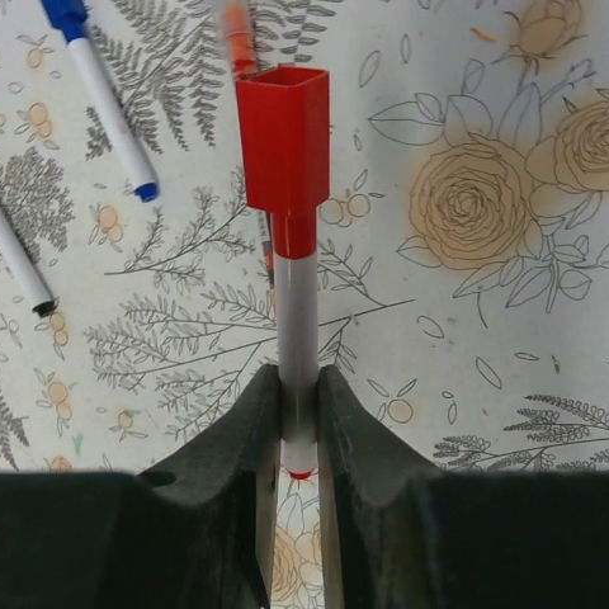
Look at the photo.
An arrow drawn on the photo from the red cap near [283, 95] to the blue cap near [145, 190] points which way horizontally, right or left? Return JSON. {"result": "left"}
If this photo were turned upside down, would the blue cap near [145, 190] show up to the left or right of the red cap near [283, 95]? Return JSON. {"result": "right"}
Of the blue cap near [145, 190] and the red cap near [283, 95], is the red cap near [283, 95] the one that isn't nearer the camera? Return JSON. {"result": "no"}
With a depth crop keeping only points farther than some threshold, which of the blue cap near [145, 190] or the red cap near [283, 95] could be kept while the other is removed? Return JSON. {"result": "the blue cap"}
